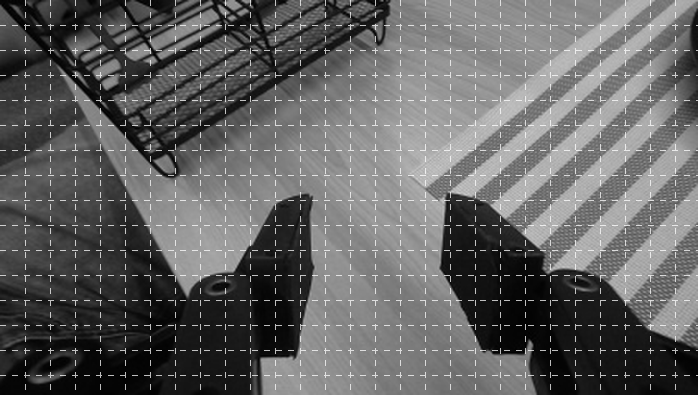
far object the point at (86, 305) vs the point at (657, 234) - the point at (86, 305)
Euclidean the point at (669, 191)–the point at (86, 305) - 16.7 inches
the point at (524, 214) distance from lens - 8.0 inches
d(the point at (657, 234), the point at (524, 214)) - 2.6 inches
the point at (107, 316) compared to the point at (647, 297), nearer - the point at (647, 297)
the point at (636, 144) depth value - 8.6 inches
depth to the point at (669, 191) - 7.8 inches
